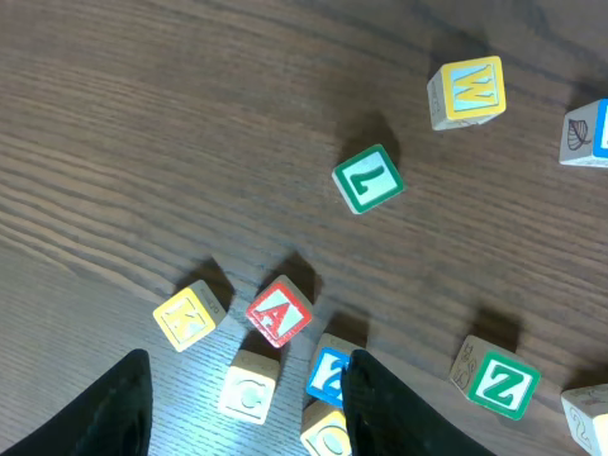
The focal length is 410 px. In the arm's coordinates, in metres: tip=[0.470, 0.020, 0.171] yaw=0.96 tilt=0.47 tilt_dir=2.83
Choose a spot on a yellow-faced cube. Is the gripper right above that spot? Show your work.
Yellow-faced cube: at (250, 381)
Where the gripper would land: (279, 286)
Gap right in the picture ~ -0.016 m
Gap up in the picture ~ -0.058 m
Picture right, in the arm's axes = (cos(yaw), sin(yaw)) = (cos(0.96), sin(0.96)) = (0.574, 0.819)
Picture up, in the arm's axes = (-sin(yaw), cos(yaw)) = (-0.819, 0.574)
Move = gap right * picture right + gap up * picture up = -0.016 * (0.574, 0.819) + (-0.058) * (-0.819, 0.574) = (0.038, -0.046) m
Goal = tip + move = (0.470, 0.020) + (0.038, -0.046) = (0.508, -0.026) m
Length of the move = sqrt(0.038**2 + (-0.046)**2) = 0.060 m
Lined up (within 0.02 m)? 0.060 >= 0.02, so no
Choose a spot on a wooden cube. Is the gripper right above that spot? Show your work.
Wooden cube: at (191, 314)
Where the gripper would land: (279, 286)
Gap right in the picture ~ -0.052 m
Gap up in the picture ~ -0.020 m
Picture right, in the arm's axes = (cos(yaw), sin(yaw)) = (cos(0.96), sin(0.96)) = (0.574, 0.819)
Picture up, in the arm's axes = (-sin(yaw), cos(yaw)) = (-0.819, 0.574)
Move = gap right * picture right + gap up * picture up = -0.052 * (0.574, 0.819) + (-0.020) * (-0.819, 0.574) = (-0.013, -0.054) m
Goal = tip + move = (0.470, 0.020) + (-0.013, -0.054) = (0.457, -0.034) m
Length of the move = sqrt((-0.013)**2 + (-0.054)**2) = 0.056 m
Lined up (within 0.02 m)? 0.056 >= 0.02, so no
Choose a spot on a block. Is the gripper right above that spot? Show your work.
Block: at (492, 375)
Where the gripper would land: (279, 286)
Gap right in the picture ~ 0.116 m
Gap up in the picture ~ -0.044 m
Picture right, in the arm's axes = (cos(yaw), sin(yaw)) = (cos(0.96), sin(0.96)) = (0.574, 0.819)
Picture up, in the arm's axes = (-sin(yaw), cos(yaw)) = (-0.819, 0.574)
Move = gap right * picture right + gap up * picture up = 0.116 * (0.574, 0.819) + (-0.044) * (-0.819, 0.574) = (0.103, 0.070) m
Goal = tip + move = (0.470, 0.020) + (0.103, 0.070) = (0.573, 0.090) m
Length of the move = sqrt(0.103**2 + 0.070**2) = 0.125 m
Lined up (within 0.02 m)? 0.125 >= 0.02, so no
